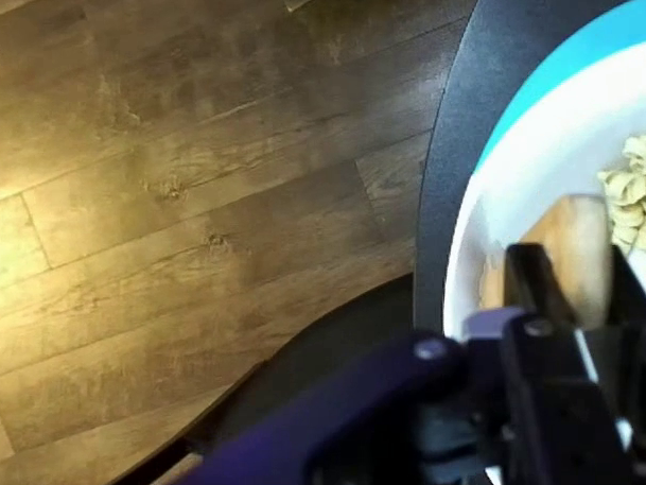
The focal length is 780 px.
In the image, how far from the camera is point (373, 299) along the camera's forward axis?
2.849 feet

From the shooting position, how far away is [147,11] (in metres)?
1.374

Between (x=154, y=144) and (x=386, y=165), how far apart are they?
0.413m

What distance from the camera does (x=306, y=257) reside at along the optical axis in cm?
136.1

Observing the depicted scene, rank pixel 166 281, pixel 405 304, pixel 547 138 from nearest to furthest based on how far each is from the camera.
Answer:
pixel 547 138 → pixel 405 304 → pixel 166 281

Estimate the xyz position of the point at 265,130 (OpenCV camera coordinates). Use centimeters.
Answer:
(-9.5, -19.2, 134.9)

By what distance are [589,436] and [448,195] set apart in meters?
0.453

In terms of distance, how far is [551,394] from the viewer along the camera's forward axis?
98 millimetres

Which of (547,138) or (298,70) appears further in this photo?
(298,70)

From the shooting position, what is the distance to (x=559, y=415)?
94mm

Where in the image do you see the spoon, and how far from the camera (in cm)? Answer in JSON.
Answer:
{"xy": [582, 231], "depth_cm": 15.1}

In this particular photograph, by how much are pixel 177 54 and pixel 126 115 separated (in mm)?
141

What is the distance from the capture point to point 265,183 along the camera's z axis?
53.66 inches

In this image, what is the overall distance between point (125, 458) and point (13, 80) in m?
0.712

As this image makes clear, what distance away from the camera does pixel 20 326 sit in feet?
5.005

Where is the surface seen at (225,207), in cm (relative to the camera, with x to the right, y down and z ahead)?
(-16.6, -6.1, 138.9)

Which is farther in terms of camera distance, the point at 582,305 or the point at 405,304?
the point at 405,304

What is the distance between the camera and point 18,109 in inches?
57.57
